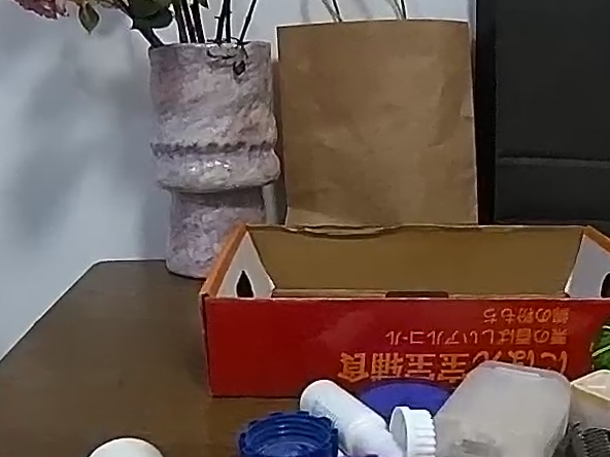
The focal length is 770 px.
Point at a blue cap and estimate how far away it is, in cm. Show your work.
Location: (286, 447)
Opposite edges: (238, 448), (337, 448)
Apparent size = 337 - 238 = 99 px
Physical size ≈ 5.3 cm
Distance from the camera = focal length · physical size / apparent size = 770 · 5.3 / 99 = 41.2 cm
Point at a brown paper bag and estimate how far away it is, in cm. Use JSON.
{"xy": [373, 98], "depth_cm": 77.8}
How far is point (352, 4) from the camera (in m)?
0.81
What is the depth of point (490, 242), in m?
0.69
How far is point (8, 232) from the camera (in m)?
0.91
